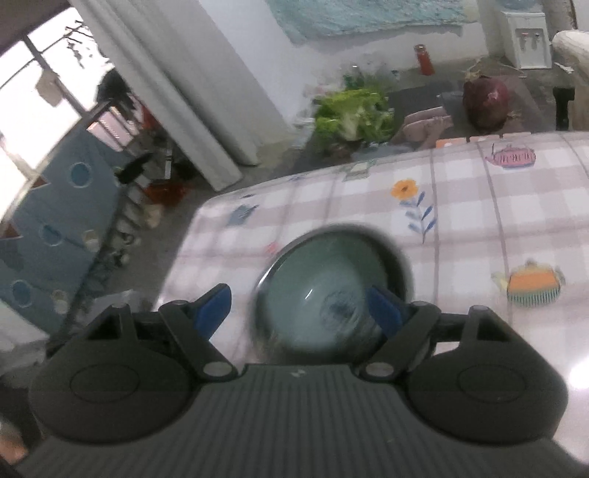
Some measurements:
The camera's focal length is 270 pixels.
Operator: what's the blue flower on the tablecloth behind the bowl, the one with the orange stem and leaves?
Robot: it's the other way round, the flower is orange and its stem and leaves are blue.
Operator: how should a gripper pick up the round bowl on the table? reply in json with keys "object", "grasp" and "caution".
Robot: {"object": "round bowl", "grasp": "pinch the rim with one finger inside and one outside", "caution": "lift slowly and keep it level so it doesn't tip"}
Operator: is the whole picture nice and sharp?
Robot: no, it's rather soft, with noticeable blur toward the left side.
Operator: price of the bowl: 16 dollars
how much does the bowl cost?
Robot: 16 dollars
Operator: What distance separates point (278, 127) from the camera, in cm? Number only.
Robot: 170.2
Operator: Can you tell if the green bowl seen at (324, 294) is closer to the camera than the point seen at (396, 265)? Answer yes or no.
Robot: No
